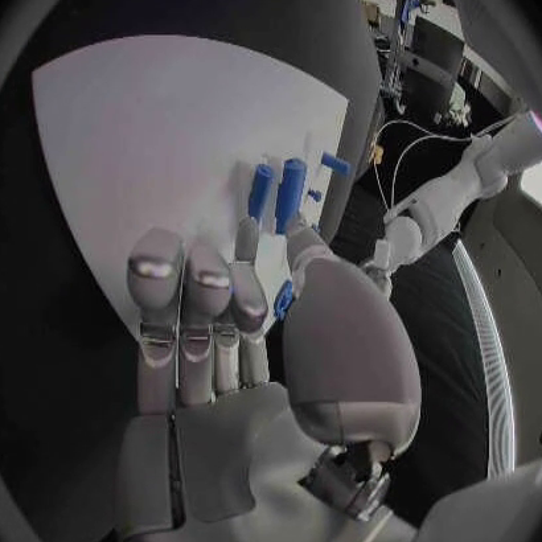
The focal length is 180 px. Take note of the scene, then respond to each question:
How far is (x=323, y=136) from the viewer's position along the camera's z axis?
8.91 inches

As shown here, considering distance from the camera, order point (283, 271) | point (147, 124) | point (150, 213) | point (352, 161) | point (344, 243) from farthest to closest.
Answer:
1. point (344, 243)
2. point (352, 161)
3. point (283, 271)
4. point (150, 213)
5. point (147, 124)

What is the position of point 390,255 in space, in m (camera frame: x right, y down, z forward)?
(0.271, -0.030, 0.351)

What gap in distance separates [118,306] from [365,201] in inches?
101.60

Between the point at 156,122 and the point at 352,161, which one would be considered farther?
the point at 352,161

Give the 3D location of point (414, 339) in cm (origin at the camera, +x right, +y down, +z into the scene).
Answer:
(99.2, 36.1, 95.9)

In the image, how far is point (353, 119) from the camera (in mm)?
334

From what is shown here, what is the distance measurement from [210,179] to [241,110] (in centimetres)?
4.5

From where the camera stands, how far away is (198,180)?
104 millimetres

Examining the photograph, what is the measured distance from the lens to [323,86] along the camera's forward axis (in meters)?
0.173

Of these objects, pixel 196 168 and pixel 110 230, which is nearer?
pixel 110 230

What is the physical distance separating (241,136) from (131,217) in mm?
86

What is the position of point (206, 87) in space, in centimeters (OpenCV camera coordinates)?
(-3.6, -8.5, 7.8)

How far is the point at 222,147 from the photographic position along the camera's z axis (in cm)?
10.8

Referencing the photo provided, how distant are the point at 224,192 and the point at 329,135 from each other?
0.706 feet

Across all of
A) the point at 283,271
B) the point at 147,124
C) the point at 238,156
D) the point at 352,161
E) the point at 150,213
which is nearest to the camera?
the point at 147,124

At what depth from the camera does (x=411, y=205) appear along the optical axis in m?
0.337

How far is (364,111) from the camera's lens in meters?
0.381

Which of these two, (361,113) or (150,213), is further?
(361,113)

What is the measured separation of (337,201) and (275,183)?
424 millimetres

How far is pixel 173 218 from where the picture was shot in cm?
9.9

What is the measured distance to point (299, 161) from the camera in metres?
0.155

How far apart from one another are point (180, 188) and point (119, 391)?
140mm
